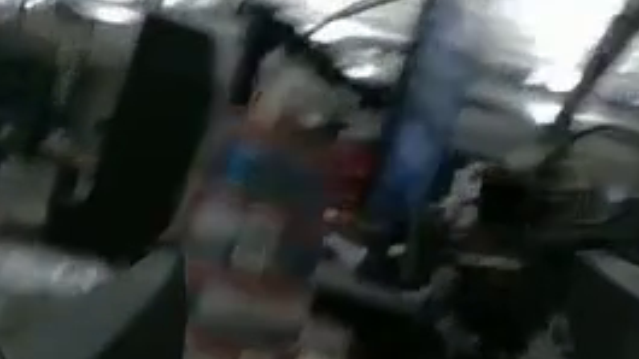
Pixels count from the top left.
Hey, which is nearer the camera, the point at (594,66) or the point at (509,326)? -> The closer one is the point at (509,326).
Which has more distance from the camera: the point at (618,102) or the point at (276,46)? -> The point at (618,102) is deeper.
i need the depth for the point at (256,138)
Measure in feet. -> The camera is 1.5 feet from the point at (256,138).
